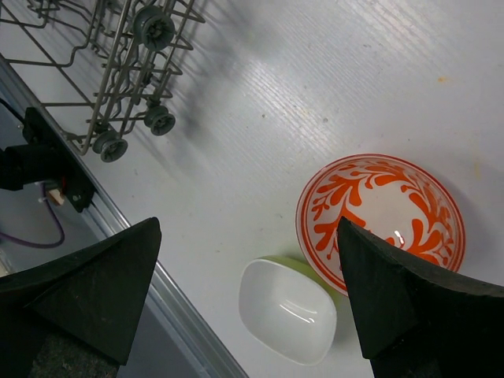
The distance separating the red-orange patterned bowl at (382, 192) from the fingertips is 0.147 meters.
The distance separating the small wheel at (153, 25) from the fingertips is 0.184 meters.
